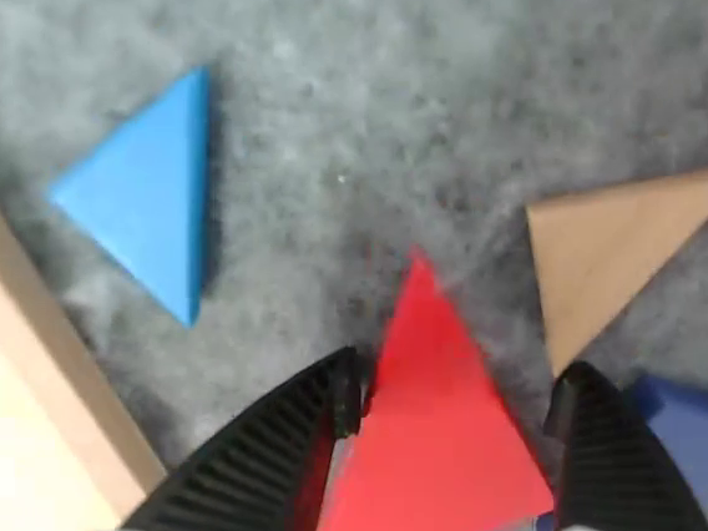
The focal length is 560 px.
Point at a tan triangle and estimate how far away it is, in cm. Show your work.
Position in the image: (605, 248)
Endpoints: (566, 194), (653, 277)
Size in pixels = √((653 - 566)² + (277 - 194)²) = 120 px
Actual size ≈ 2.1 cm
Distance from the camera = focal length × actual size / size in pixels = 560 × 2.1 / 120 = 9.8 cm
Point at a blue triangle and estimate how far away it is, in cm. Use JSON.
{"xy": [146, 197], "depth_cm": 9.6}
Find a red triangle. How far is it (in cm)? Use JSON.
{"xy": [431, 458], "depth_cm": 12.4}
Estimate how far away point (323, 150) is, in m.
0.100
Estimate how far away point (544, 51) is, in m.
0.092
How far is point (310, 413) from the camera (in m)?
0.103
